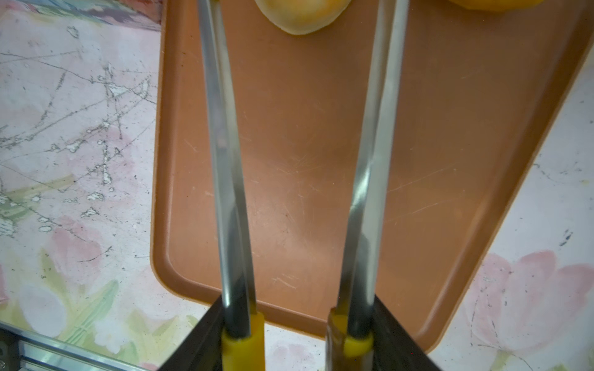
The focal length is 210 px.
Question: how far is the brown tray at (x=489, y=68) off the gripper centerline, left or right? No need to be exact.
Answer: For the brown tray at (x=489, y=68): 5 inches to the right.

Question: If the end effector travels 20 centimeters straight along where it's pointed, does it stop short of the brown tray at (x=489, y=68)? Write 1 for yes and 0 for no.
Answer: 0

